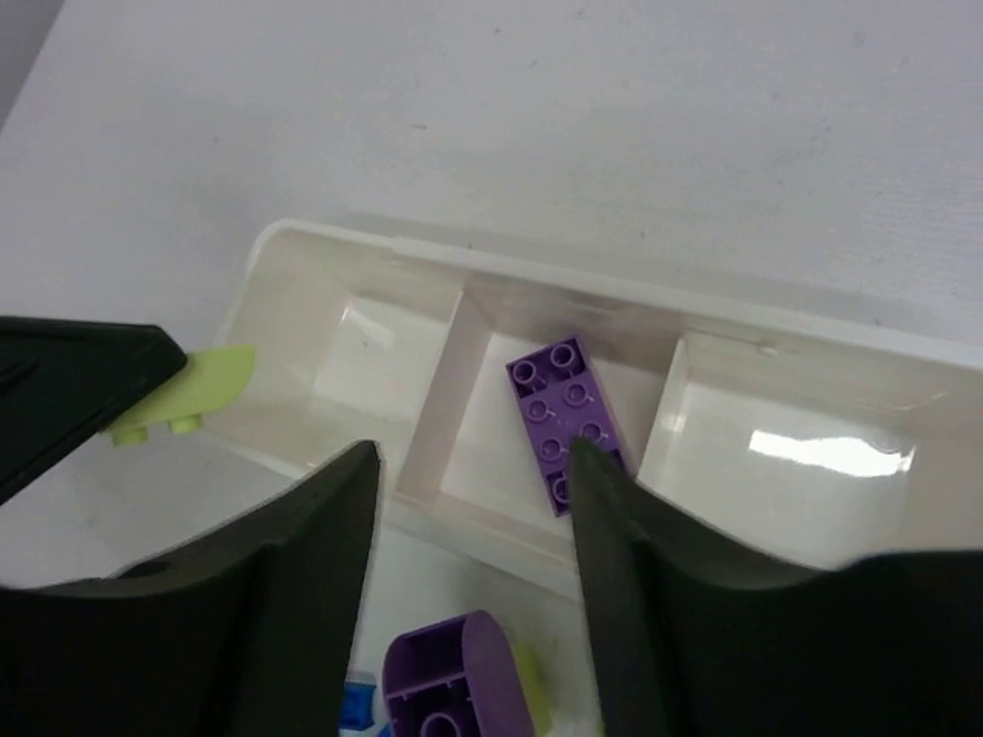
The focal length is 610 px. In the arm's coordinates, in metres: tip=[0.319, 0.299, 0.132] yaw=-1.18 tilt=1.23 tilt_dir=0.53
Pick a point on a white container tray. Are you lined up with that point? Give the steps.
White container tray: at (820, 438)
Going straight down, the gripper lands at: (579, 499)
Gap right in the image ≈ 0.090 m
Gap up in the image ≈ 0.017 m
Image right, in the arm's axes = (cos(yaw), sin(yaw)) = (cos(-1.18), sin(-1.18)) = (0.381, -0.925)
Image up, in the arm's axes = (-sin(yaw), cos(yaw)) = (0.925, 0.381)
Move = gap right × image right + gap up × image up = 0.090 × (0.381, -0.925) + 0.017 × (0.925, 0.381) = (0.050, -0.077) m
New position = tip + move = (0.319, 0.299) + (0.050, -0.077) = (0.369, 0.222) m
Length of the move = √(0.050² + (-0.077)²) = 0.092 m
Lined up (within 0.02 m)? 0.092 ≥ 0.02, so no
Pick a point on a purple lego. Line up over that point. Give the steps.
Purple lego: at (558, 390)
Going straight down, the gripper lands at: (579, 499)
Gap right in the image ≈ 0.001 m
Gap up in the image ≈ 0.039 m
Image right, in the arm's axes = (cos(yaw), sin(yaw)) = (cos(-1.18), sin(-1.18)) = (0.381, -0.925)
Image up, in the arm's axes = (-sin(yaw), cos(yaw)) = (0.925, 0.381)
Move = gap right × image right + gap up × image up = 0.001 × (0.381, -0.925) + 0.039 × (0.925, 0.381) = (0.036, 0.014) m
New position = tip + move = (0.319, 0.299) + (0.036, 0.014) = (0.355, 0.313) m
Length of the move = √(0.036² + 0.014²) = 0.039 m
Lined up before the move (within 0.02 m)? 0.039 ≥ 0.02, so no
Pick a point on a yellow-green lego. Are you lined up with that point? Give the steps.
Yellow-green lego: at (217, 375)
Going straight down, the gripper lands at: (579, 499)
Gap right in the image ≈ -0.087 m
Gap up in the image ≈ 0.030 m
Image right, in the arm's axes = (cos(yaw), sin(yaw)) = (cos(-1.18), sin(-1.18)) = (0.381, -0.925)
Image up, in the arm's axes = (-sin(yaw), cos(yaw)) = (0.925, 0.381)
Move = gap right × image right + gap up × image up = -0.087 × (0.381, -0.925) + 0.030 × (0.925, 0.381) = (-0.005, 0.092) m
New position = tip + move = (0.319, 0.299) + (-0.005, 0.092) = (0.314, 0.391) m
Length of the move = √((-0.005)² + 0.092²) = 0.092 m
Lined up (within 0.02 m)? 0.092 ≥ 0.02, so no
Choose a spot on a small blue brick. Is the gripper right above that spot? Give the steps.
Small blue brick: at (357, 705)
Going straight down, the gripper lands at: (579, 499)
Gap right in the image ≈ -0.099 m
Gap up in the image ≈ -0.079 m
Image right, in the arm's axes = (cos(yaw), sin(yaw)) = (cos(-1.18), sin(-1.18)) = (0.381, -0.925)
Image up, in the arm's axes = (-sin(yaw), cos(yaw)) = (0.925, 0.381)
Move = gap right × image right + gap up × image up = -0.099 × (0.381, -0.925) + (-0.079) × (0.925, 0.381) = (-0.111, 0.061) m
New position = tip + move = (0.319, 0.299) + (-0.111, 0.061) = (0.208, 0.360) m
Length of the move = √((-0.111)² + 0.061²) = 0.127 m
Lined up (within 0.02 m)? 0.127 ≥ 0.02, so no
